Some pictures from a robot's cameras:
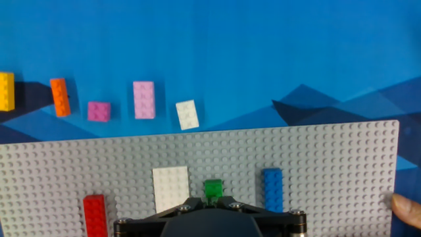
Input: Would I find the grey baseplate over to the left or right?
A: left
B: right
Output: B
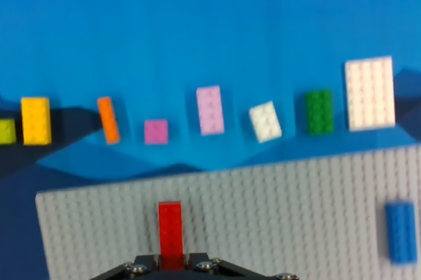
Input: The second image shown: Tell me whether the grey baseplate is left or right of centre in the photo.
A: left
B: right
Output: B
